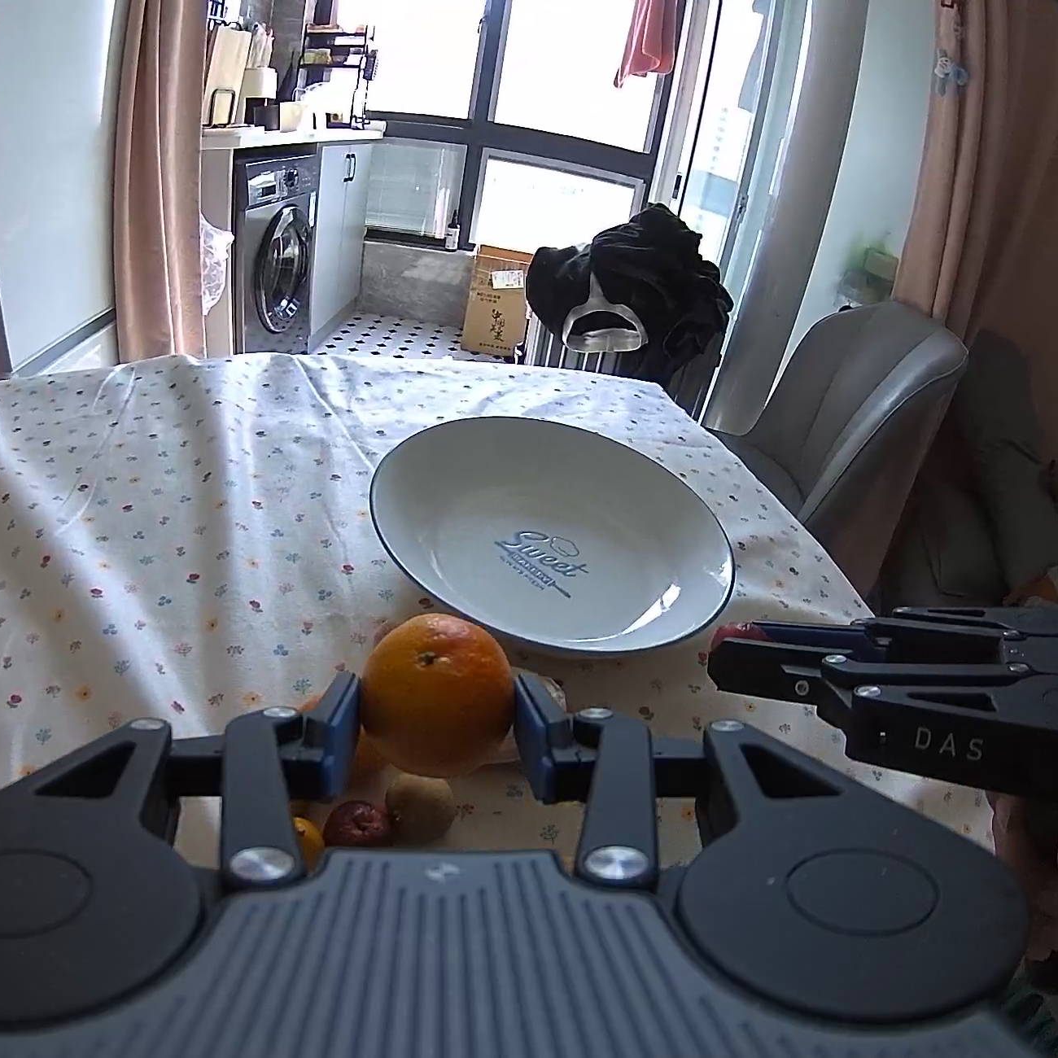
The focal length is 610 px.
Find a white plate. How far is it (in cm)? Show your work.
Position in the image: (553, 534)
Edge pixels: (379, 465), (725, 604)
Size in pixels = √((725 - 379)² + (604 - 465)²) = 373 px
Actual size ≈ 20.3 cm
Distance from the camera = focal length · actual size / size in pixels = 610 · 20.3 / 373 = 33.2 cm
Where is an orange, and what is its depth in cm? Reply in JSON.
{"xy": [435, 681], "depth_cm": 12.9}
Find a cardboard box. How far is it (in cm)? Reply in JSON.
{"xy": [498, 306], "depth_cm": 237.5}
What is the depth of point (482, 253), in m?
2.37
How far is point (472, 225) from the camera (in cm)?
256.9
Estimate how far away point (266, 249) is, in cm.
161.4
